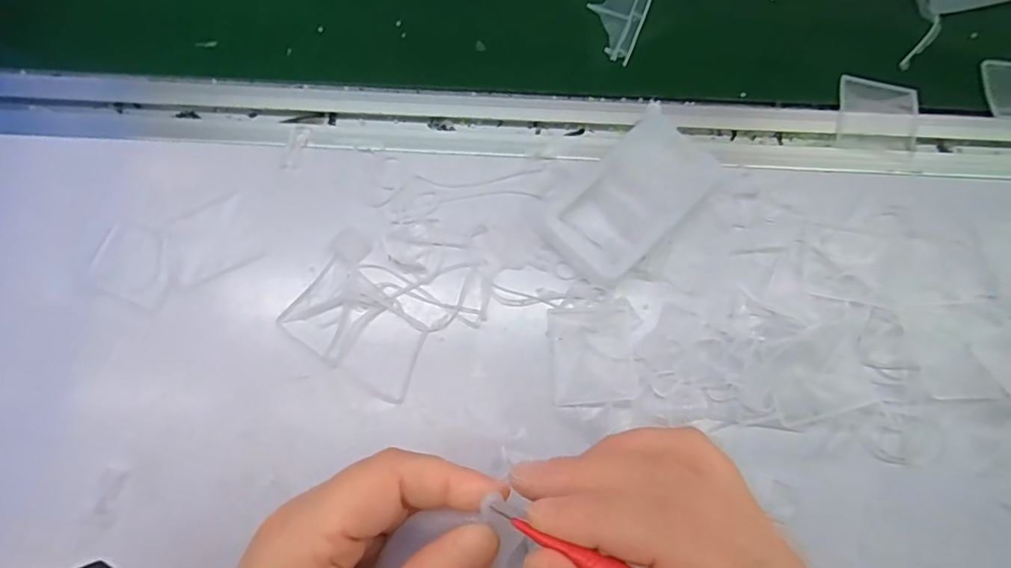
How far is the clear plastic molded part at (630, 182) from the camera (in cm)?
29.4
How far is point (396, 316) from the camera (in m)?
0.29
